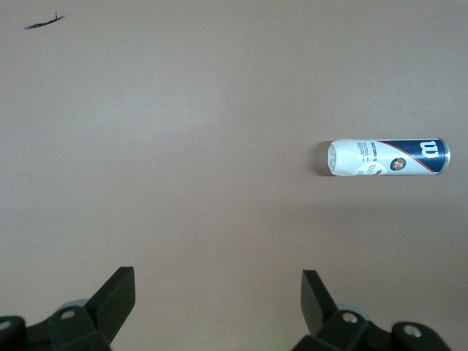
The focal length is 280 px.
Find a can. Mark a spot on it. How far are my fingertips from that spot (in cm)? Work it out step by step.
Where the fingertips would meet: at (218, 285), depth ≈ 16.4 cm
Can: at (397, 156), depth ≈ 54.1 cm
Forward = object depth − fingertip depth = 54.1 − 16.4 = 37.7 cm
Right of the fingertips ≈ 32.0 cm
Down from the fingertips ≈ -10.4 cm
Distance = √(forward² + right² + down²) = √(37.7² + 32.0² + (-10.4)²) = 50.5 cm
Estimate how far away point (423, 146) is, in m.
0.54
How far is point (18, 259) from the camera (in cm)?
67.7
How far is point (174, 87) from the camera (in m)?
0.61
